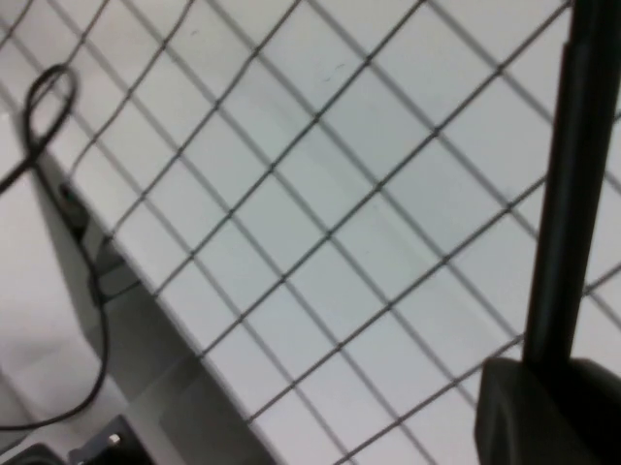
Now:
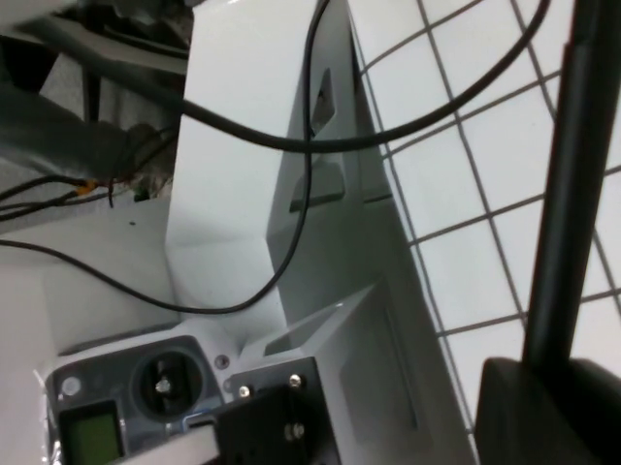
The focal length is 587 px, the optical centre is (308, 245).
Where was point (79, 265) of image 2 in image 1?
out of view
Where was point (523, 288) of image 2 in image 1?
[284, 242]
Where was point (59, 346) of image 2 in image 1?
out of view
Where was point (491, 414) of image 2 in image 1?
on the gripper
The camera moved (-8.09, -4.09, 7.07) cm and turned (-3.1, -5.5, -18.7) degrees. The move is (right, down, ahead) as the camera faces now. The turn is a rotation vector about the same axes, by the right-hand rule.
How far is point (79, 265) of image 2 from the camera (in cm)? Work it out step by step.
Same point in image 1: out of view, so can't triangulate
Depth by eye: about 53.3 cm
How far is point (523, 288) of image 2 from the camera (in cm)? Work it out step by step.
Same point in image 1: (284, 242)
Lens distortion: small
Corrected for the turn = (284, 242) rotated by (3.1, 5.5, 18.7) degrees = (347, 212)
Parallax in x = 347 - 523 = -176 px
Pixels from centre = 347 - 308 = 39 px
Depth = (focal length * move right - pixels from centre * move ahead) / parallax = (587 * (-8.09) - 39 * 7.07) / (-176) = (-4748.83 - 275.73) / (-176) = -5024.56 / (-176) = 28.5 cm
